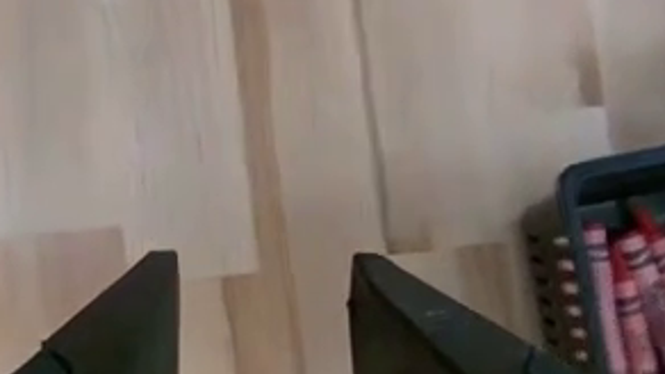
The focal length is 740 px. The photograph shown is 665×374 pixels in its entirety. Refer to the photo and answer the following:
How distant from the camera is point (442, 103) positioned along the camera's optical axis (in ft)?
0.882

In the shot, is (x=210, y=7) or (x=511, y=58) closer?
(x=210, y=7)

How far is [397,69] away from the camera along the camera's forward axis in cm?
26.5

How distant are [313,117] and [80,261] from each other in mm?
92

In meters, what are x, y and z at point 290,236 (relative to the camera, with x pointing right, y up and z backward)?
(-0.015, -0.016, -0.252)

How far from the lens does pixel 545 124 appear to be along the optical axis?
0.911 feet

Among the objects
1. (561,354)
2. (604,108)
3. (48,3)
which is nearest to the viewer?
(48,3)

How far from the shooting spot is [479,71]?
273 millimetres

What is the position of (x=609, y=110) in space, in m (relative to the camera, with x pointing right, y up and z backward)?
(0.097, 0.028, -0.284)

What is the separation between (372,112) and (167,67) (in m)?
0.072

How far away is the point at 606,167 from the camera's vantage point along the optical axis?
0.720 feet

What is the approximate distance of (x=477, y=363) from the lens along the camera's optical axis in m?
0.076

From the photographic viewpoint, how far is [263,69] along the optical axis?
25.3 cm

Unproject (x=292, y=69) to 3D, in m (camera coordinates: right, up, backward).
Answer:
(-0.014, 0.040, -0.256)

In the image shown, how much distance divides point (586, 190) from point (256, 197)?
0.102 meters

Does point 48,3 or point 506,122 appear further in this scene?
point 506,122

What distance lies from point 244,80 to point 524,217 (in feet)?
0.356

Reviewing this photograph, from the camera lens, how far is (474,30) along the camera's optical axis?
0.897 ft

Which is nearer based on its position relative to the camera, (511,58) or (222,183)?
(222,183)

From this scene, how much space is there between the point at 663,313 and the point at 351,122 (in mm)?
123

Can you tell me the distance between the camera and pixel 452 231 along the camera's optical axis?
0.267 metres

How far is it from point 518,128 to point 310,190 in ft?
0.255

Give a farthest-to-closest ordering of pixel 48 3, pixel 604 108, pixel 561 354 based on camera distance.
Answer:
pixel 604 108 → pixel 561 354 → pixel 48 3
